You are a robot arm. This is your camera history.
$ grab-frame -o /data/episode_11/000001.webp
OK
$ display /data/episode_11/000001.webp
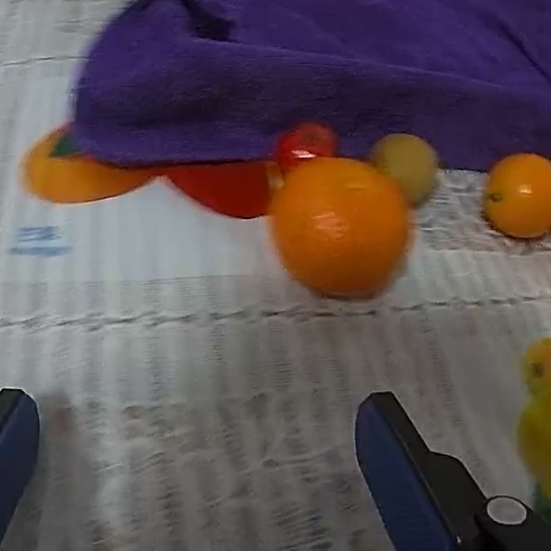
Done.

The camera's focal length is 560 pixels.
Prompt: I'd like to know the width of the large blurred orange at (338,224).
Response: 4.0 cm

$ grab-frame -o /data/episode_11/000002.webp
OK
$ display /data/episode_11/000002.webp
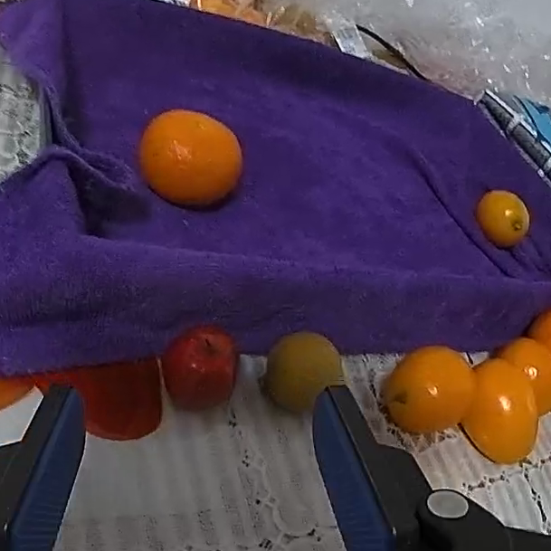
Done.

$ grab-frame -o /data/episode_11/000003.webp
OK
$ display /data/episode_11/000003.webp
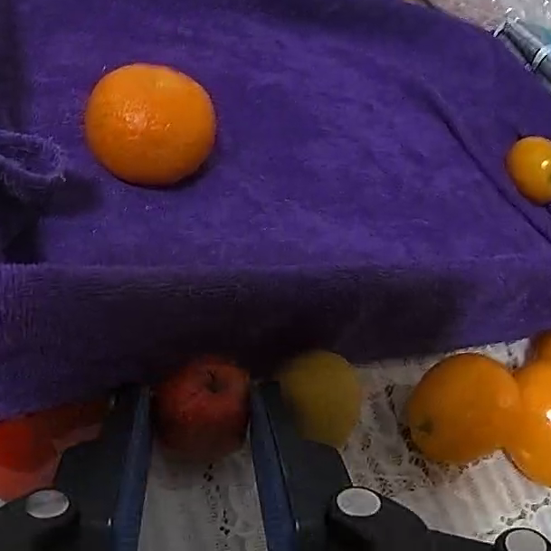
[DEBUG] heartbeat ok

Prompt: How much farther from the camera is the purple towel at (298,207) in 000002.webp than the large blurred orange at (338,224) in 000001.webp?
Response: 10.9 cm

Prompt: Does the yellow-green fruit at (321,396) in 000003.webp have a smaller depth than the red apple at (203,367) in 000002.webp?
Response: Yes

